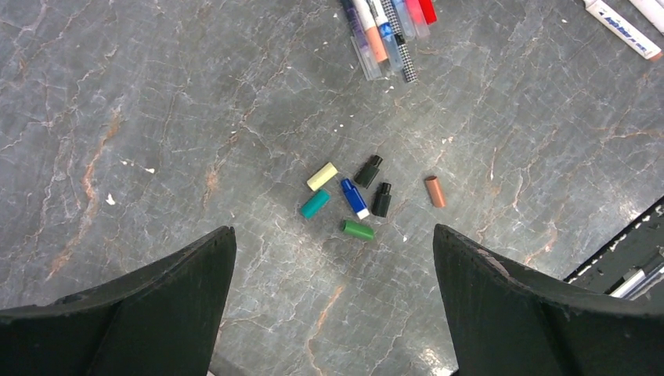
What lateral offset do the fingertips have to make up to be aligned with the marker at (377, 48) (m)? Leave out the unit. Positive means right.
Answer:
0.040
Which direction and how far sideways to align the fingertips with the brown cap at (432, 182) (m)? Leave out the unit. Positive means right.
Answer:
0.097
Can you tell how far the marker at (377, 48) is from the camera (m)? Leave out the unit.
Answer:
0.311
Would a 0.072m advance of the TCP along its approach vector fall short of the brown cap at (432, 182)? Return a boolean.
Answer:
True
